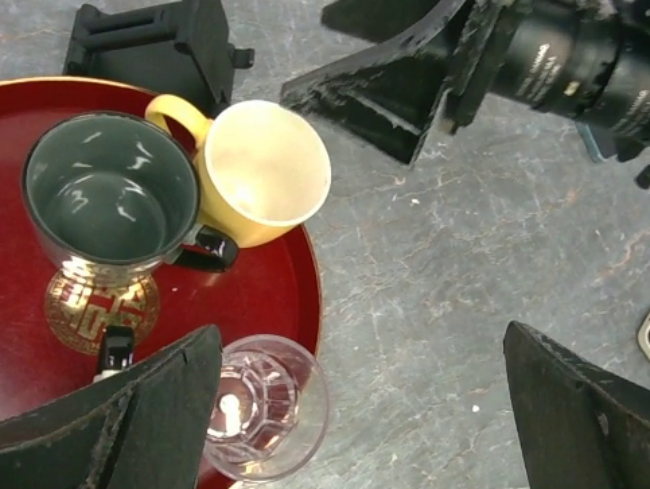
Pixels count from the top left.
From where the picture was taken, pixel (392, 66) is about 0.248 m away.
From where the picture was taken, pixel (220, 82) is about 0.395 m away.
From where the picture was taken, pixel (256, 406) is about 0.337 m away.
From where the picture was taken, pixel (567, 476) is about 0.097 m away.
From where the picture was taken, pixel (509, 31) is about 0.239 m away.
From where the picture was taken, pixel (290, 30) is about 0.492 m away.
